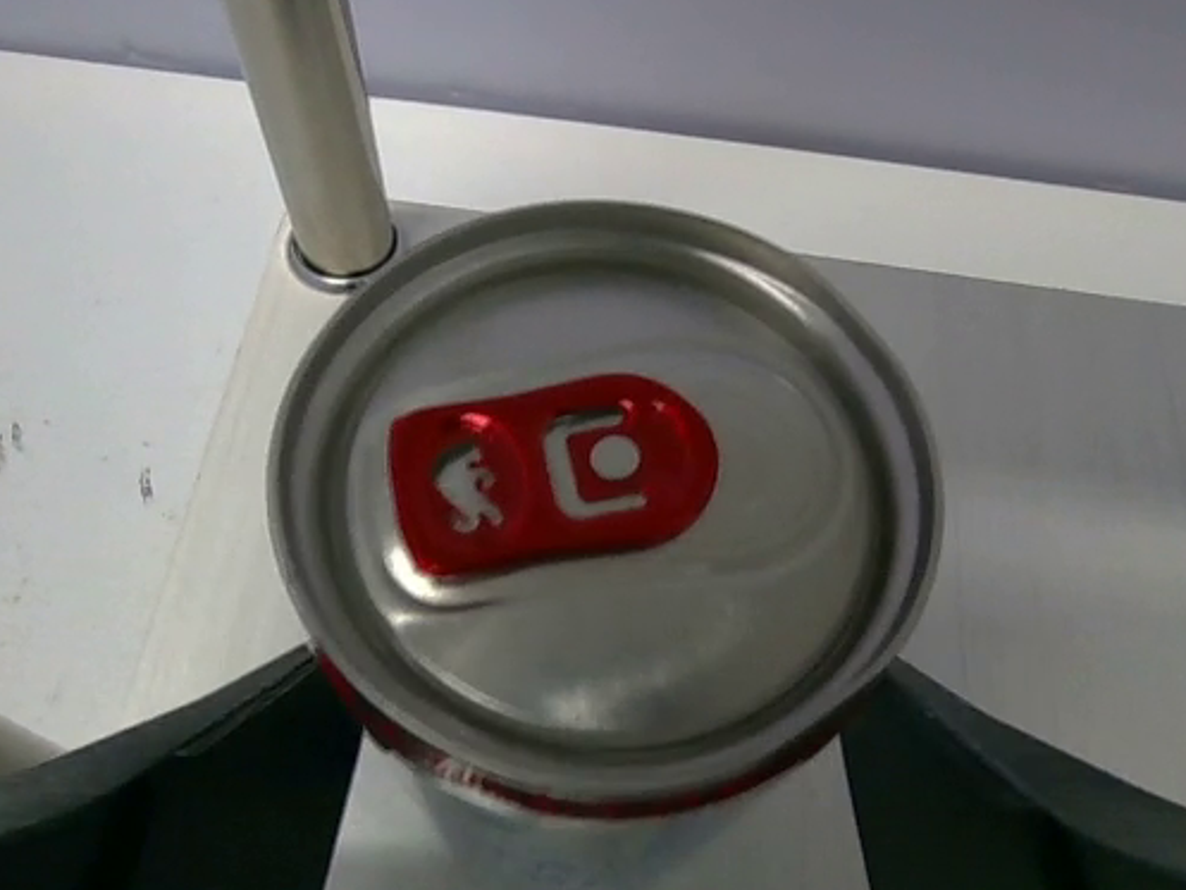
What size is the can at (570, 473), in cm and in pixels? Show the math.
Physical size: about 8.1 cm
Opposite edges: (404, 261), (798, 762)
Size in the image = sqrt((798 - 404)^2 + (762 - 261)^2) = 637 px
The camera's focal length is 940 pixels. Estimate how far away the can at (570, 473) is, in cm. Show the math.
Depth = focal length * physical size / size in the image = 940 * 8.1 / 637 = 12.0 cm
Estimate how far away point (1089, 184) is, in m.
0.371
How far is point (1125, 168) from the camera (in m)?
0.364
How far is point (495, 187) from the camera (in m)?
0.337
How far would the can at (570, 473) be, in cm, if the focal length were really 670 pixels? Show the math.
Depth = focal length * physical size / size in the image = 670 * 8.1 / 637 = 8.5 cm
